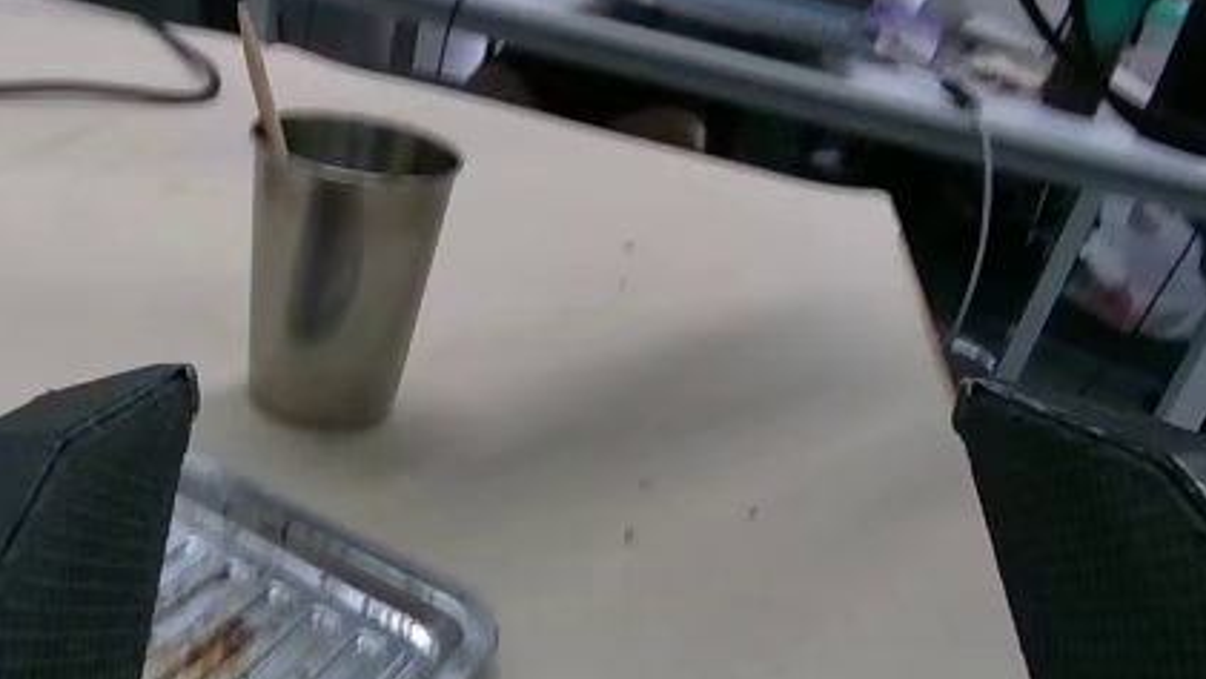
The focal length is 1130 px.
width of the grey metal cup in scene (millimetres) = 53
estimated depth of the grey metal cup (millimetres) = 323
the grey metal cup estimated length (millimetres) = 100
